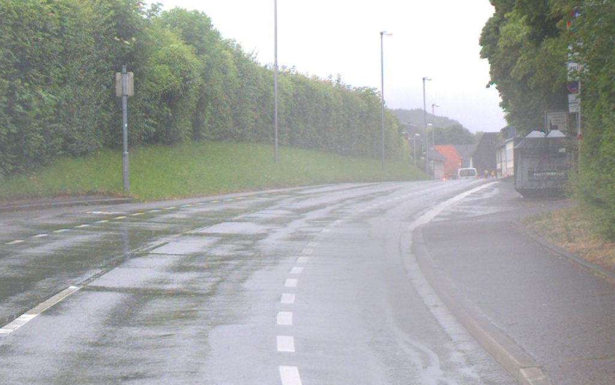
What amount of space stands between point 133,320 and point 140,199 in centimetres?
309

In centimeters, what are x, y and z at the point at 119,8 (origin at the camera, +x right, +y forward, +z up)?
(-493, 5346, 481)

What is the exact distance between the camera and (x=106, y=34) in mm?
52046

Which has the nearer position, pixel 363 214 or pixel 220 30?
pixel 363 214

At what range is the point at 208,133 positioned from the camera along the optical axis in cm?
6872

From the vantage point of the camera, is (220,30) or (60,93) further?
(220,30)

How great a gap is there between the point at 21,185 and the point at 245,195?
1536 cm

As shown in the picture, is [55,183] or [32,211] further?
[55,183]

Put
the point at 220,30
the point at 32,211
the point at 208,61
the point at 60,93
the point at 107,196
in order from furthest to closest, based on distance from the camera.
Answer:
the point at 220,30 → the point at 208,61 → the point at 107,196 → the point at 60,93 → the point at 32,211

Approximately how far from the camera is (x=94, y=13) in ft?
161

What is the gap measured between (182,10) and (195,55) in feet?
18.8

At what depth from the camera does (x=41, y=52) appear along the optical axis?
150 feet

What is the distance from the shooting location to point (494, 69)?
11.1 metres

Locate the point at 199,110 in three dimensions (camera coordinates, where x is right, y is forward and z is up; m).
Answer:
(-3.35, 63.45, 2.51)

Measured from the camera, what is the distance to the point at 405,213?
11.2 metres

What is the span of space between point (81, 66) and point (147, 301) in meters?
6.32

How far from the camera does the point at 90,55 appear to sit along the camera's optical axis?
49655mm

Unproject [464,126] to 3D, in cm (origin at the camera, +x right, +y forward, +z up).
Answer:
(86, 1120, 36)

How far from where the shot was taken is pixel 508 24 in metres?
11.1

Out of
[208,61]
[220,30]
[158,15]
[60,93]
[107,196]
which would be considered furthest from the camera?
[220,30]

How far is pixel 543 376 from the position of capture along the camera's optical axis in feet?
41.4

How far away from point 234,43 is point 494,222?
188ft

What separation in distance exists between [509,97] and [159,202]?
126ft
